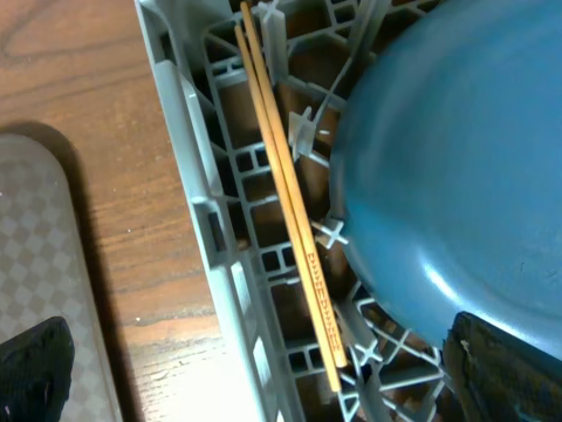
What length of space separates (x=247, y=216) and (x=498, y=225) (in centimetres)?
14.0

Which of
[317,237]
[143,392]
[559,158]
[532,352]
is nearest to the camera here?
[532,352]

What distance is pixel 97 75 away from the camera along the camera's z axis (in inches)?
10.61

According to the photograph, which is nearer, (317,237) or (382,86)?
(382,86)

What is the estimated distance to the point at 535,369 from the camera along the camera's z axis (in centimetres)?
7.0

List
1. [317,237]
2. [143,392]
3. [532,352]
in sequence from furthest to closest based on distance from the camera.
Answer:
[143,392]
[317,237]
[532,352]

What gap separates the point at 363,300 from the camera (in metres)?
0.244

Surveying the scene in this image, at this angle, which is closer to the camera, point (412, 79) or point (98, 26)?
point (412, 79)

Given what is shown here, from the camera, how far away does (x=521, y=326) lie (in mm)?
165

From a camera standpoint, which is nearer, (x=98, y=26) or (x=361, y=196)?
(x=361, y=196)

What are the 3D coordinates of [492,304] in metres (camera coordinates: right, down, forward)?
(0.088, 0.039, 0.165)

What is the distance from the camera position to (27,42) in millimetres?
271

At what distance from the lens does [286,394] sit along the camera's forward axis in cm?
22.0

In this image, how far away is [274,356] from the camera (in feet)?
0.703

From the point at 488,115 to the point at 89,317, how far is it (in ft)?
0.887

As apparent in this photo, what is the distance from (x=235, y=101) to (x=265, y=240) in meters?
0.098

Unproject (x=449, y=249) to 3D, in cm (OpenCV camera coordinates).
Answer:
(7.0, 1.6, 16.6)

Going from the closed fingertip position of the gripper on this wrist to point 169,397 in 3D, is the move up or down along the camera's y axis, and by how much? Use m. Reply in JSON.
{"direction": "down", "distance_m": 0.099}

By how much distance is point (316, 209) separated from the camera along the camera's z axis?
261 mm

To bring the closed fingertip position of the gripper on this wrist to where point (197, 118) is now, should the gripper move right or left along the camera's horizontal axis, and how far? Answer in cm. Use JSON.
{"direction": "left", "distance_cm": 3.6}

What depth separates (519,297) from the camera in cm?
16.3

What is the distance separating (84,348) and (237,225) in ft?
0.477

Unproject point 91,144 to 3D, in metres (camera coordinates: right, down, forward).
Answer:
(-0.139, -0.049, 0.269)

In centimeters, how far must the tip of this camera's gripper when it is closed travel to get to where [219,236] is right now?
9.2

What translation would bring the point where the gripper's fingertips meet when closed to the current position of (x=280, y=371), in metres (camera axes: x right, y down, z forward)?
(0.007, 0.059, 0.128)

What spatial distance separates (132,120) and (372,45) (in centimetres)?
17.2

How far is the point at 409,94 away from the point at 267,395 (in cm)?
15.1
